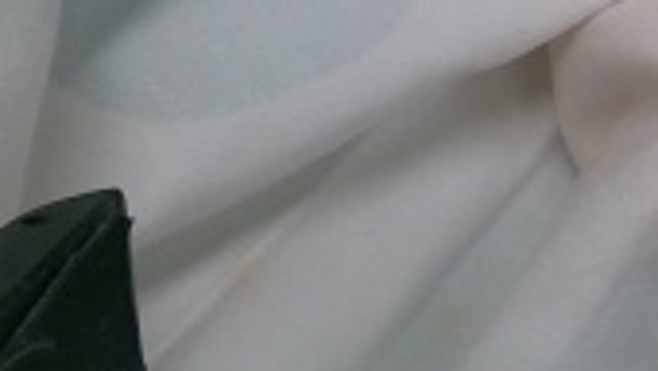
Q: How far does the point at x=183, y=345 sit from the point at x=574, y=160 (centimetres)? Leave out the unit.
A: 9.3
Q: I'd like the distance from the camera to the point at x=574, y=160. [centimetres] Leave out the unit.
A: 18.3
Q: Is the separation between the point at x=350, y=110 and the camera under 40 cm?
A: Yes
